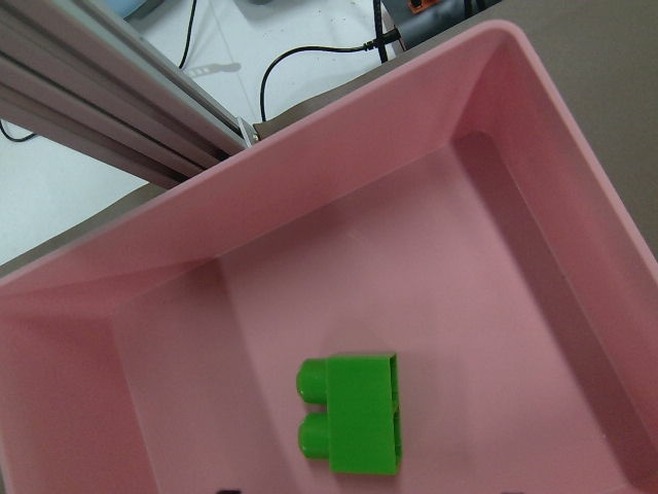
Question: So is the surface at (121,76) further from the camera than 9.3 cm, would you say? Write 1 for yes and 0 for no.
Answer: 1

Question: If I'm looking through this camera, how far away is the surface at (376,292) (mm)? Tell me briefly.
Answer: The surface at (376,292) is at a depth of 306 mm.

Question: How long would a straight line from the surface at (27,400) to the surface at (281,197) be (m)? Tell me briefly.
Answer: The distance of the surface at (27,400) from the surface at (281,197) is about 0.187 m.

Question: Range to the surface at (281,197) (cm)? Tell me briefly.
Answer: In this image, the depth of the surface at (281,197) is roughly 28.8 cm.

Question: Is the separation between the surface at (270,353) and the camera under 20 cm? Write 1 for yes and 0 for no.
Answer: 0

